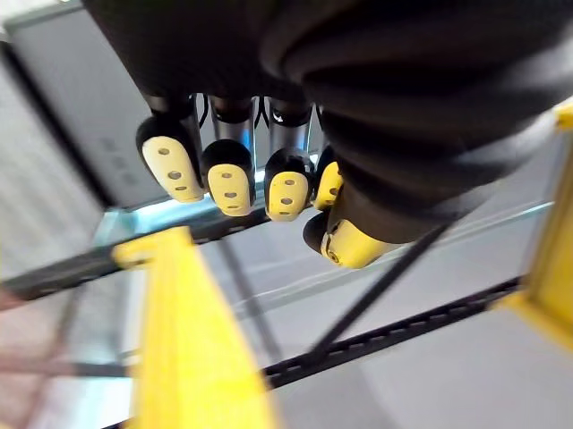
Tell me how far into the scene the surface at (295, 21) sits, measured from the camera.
2.0 inches
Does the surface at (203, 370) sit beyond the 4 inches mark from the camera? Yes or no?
yes
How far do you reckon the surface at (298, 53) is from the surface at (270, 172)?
2.5 inches
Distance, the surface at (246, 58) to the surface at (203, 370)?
5.6 inches
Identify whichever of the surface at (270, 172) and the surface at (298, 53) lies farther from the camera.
the surface at (270, 172)
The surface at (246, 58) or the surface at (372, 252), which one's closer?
the surface at (246, 58)
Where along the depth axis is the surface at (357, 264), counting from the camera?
4.7 inches
